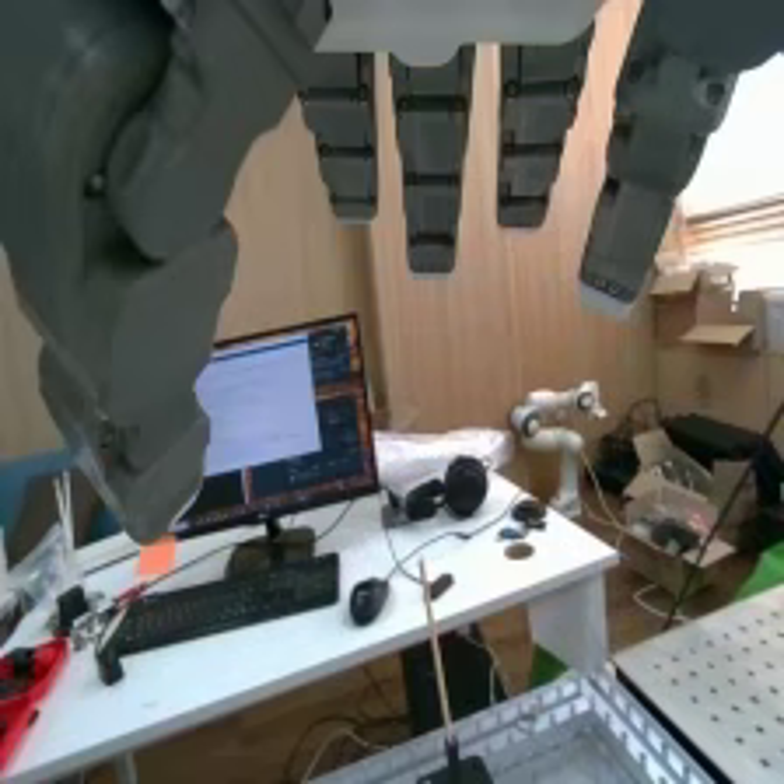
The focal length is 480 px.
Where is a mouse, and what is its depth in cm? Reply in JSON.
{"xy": [369, 596], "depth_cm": 83.4}
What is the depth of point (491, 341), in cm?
278.0
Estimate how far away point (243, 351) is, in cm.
108.8
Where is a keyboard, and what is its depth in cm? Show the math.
Pixel: (288, 589)
Edge pixels: (118, 630), (339, 576)
Span in the image = √((339 − 118)² + (630 − 576)²) = 228 px
Actual span ≈ 42.7 cm
Depth = focal length × actual span / span in the image = 480 × 42.7 / 228 = 89.9 cm
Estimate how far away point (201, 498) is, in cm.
107.3
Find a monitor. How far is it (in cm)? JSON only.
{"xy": [288, 411], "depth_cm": 109.5}
